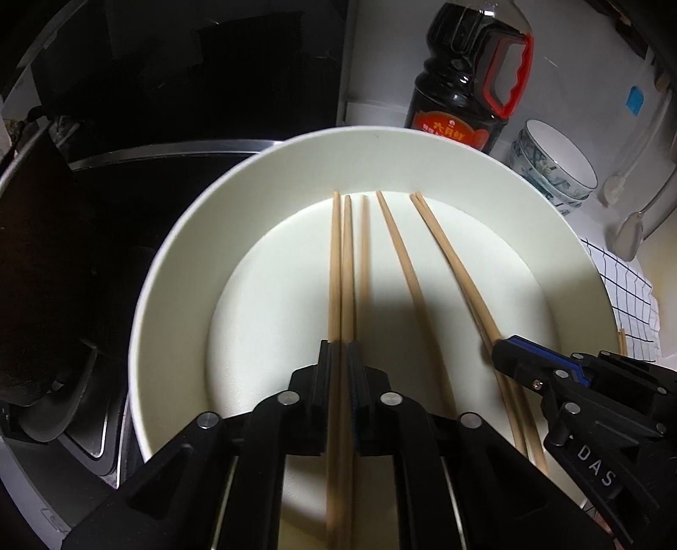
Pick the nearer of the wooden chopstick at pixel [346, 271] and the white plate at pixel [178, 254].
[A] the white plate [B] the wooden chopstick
A
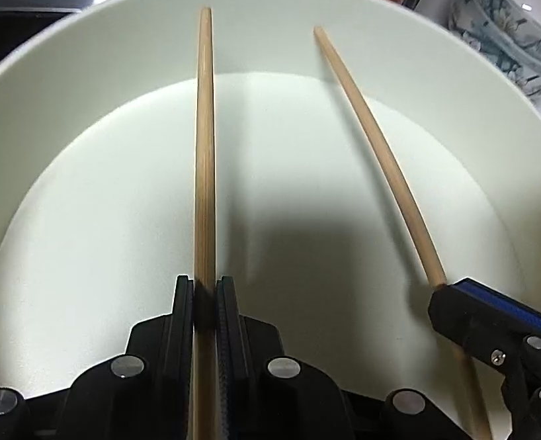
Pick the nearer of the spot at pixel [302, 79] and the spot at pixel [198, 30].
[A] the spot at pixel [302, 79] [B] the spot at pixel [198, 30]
B
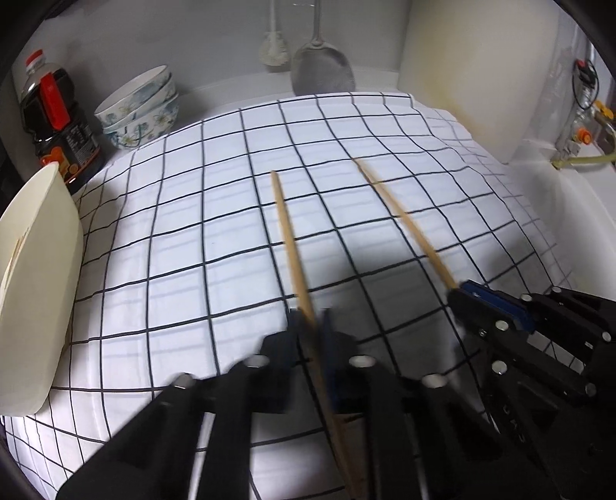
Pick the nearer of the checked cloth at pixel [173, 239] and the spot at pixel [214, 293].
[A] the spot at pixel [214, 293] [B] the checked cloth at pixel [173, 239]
A
